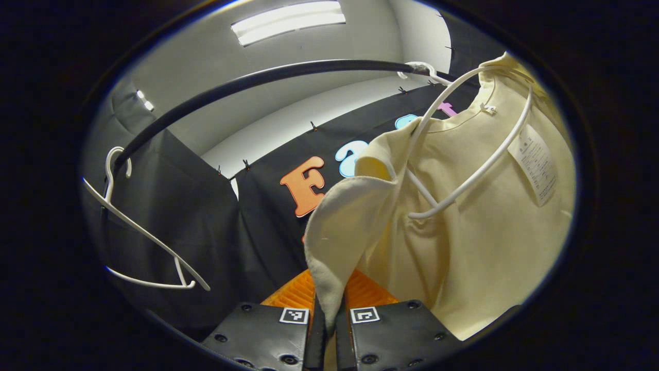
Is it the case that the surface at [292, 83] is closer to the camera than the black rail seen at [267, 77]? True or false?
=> false
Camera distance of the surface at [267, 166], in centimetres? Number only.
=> 103.6
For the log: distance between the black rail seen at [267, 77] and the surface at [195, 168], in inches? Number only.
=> 35.6
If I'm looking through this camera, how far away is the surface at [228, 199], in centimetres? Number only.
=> 94.4
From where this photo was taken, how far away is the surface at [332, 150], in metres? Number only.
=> 0.915
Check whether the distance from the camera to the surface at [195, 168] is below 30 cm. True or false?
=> false
